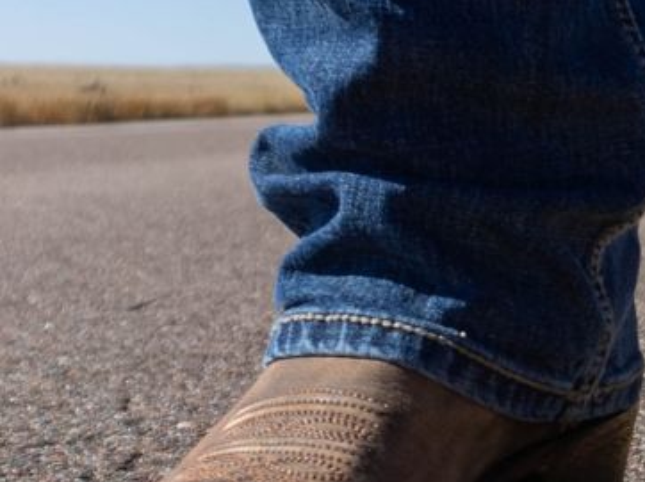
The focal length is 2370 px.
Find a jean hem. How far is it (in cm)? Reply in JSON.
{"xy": [446, 365], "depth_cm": 99.0}
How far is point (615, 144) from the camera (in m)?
1.02
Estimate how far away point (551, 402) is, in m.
1.02
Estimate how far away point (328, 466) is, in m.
0.96
